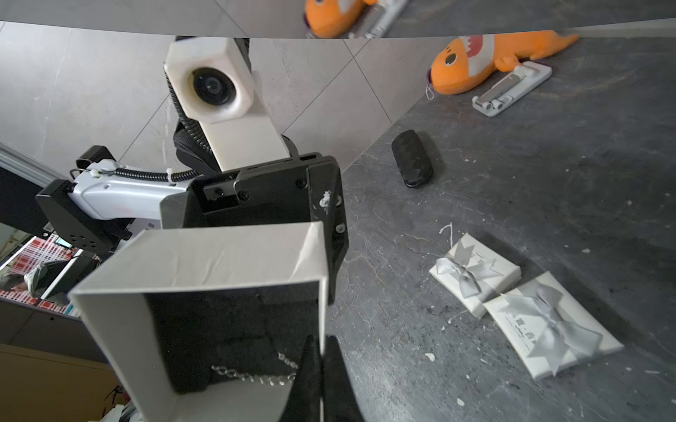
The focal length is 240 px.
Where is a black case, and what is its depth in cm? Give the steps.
Pixel: (412, 159)
Opposite edges: (397, 165), (426, 153)
Size in pixels = sqrt((426 - 397)^2 + (165 - 153)^2) = 31 px
Actual size ≈ 4.3 cm
Distance = focal length * actual size / size in pixels = 240 * 4.3 / 31 = 33.3 cm
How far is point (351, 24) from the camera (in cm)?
50.5
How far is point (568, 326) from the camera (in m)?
0.209
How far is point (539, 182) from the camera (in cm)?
25.1
